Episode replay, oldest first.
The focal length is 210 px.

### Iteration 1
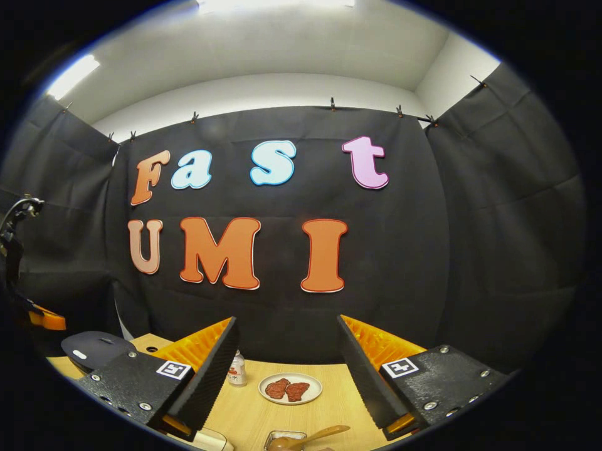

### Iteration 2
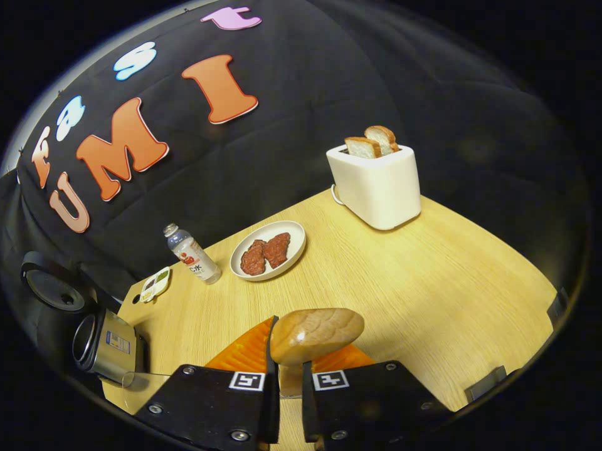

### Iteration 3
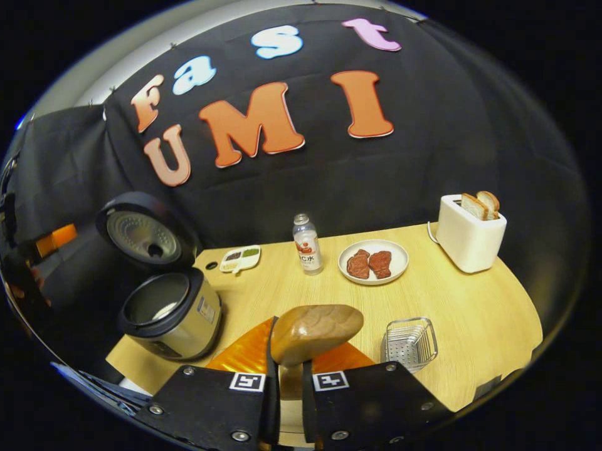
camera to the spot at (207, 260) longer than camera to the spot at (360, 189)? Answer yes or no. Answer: yes
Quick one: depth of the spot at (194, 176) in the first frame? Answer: 0.819 meters
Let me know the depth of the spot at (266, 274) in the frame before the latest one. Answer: 0.391 meters
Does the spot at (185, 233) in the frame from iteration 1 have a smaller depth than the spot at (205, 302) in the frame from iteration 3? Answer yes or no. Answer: no
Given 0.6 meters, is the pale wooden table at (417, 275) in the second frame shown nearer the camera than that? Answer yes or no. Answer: yes
